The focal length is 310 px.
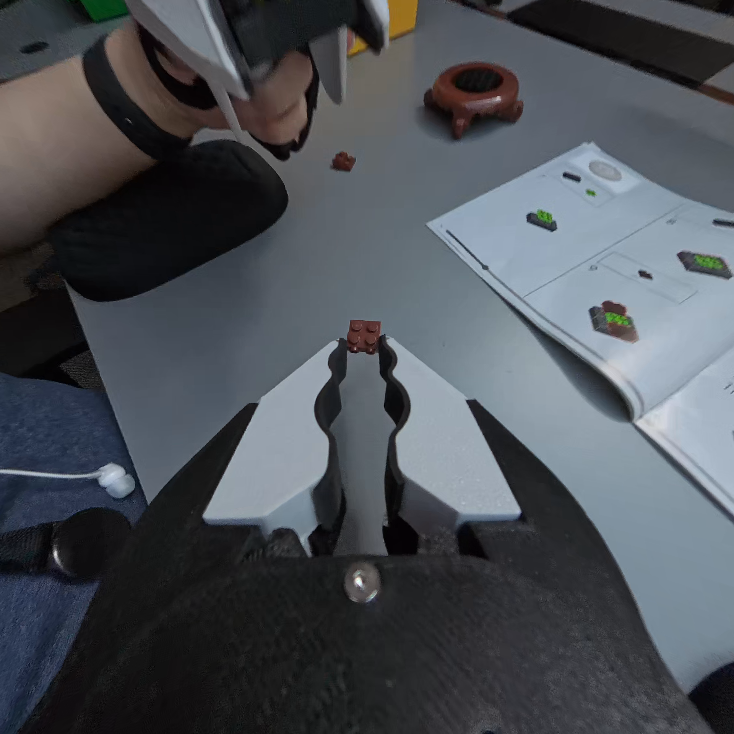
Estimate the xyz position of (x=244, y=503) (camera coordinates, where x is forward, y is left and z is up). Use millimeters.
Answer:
(66, 26, -29)

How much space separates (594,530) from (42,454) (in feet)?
0.78

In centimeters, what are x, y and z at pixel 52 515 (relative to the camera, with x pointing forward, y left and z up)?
(14.6, 14.9, -7.1)

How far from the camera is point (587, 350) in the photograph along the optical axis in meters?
0.18

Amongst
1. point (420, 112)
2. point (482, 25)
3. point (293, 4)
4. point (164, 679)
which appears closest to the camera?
point (164, 679)

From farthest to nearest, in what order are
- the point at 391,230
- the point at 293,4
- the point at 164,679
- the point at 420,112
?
the point at 420,112
the point at 391,230
the point at 293,4
the point at 164,679

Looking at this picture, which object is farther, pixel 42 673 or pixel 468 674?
pixel 42 673

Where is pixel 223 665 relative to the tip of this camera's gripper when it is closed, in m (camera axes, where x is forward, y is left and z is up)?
(-0.111, 0.018, -0.054)

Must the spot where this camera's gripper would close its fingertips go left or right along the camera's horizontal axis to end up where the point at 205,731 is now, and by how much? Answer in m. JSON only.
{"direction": "left", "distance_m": 0.018}

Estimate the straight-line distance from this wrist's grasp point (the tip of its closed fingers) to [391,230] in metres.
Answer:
0.14

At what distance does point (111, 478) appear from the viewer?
0.17m

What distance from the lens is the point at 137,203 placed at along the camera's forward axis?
0.25 m

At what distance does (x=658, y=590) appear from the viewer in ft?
0.46

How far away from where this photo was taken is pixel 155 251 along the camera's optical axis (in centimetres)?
22.6

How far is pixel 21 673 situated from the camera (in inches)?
4.56

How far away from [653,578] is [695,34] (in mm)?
576

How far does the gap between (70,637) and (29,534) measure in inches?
1.80

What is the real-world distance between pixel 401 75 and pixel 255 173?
0.24m

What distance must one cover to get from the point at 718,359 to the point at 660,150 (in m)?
0.21

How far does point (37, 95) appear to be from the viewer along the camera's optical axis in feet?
0.65

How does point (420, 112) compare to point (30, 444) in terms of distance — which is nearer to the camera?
point (30, 444)

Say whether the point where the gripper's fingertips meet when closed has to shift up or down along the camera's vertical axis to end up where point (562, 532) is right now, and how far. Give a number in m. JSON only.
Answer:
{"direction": "down", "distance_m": 0.046}

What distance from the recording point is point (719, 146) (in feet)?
0.87

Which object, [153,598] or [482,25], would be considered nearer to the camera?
[153,598]

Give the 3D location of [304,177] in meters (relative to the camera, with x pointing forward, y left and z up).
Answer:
(0.282, 0.058, 0.174)

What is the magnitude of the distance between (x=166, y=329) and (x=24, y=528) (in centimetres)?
13.0

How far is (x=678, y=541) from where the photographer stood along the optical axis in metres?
0.15
